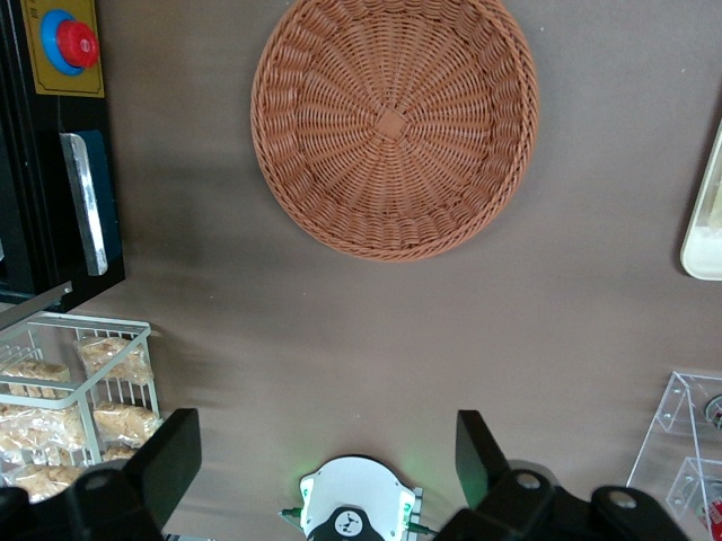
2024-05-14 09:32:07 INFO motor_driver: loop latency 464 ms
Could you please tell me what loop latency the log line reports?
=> The log line reports a loop latency of 464 ms.
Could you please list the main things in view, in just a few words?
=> Wicker basket, wire rack, wrapped food, red button, clear container, gripper
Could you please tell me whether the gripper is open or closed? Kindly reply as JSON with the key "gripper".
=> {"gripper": "open"}
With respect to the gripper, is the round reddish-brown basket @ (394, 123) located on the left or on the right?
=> Right.
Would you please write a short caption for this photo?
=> Robot gripper above a grey tabletop
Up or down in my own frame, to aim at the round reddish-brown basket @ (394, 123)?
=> Up.
